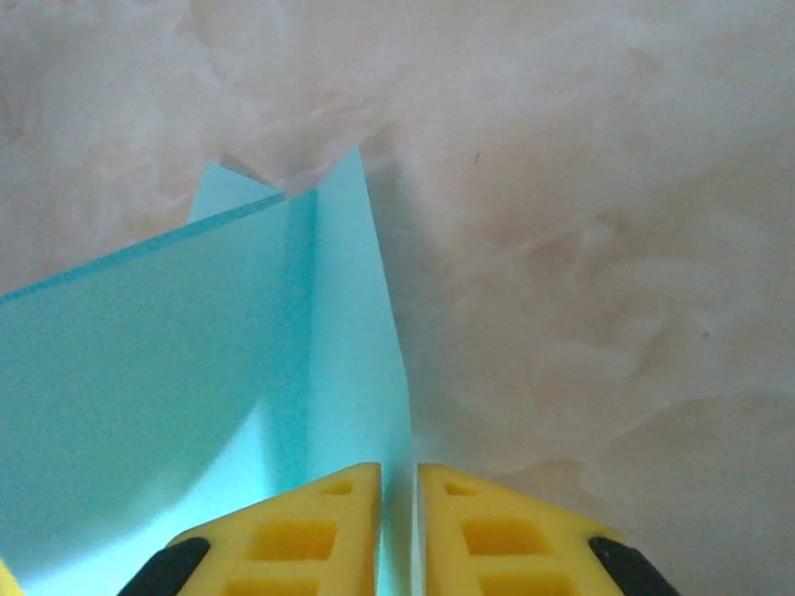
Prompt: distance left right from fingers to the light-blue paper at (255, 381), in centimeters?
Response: left by 3.1 cm

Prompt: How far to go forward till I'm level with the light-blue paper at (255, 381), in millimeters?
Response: ~19 mm

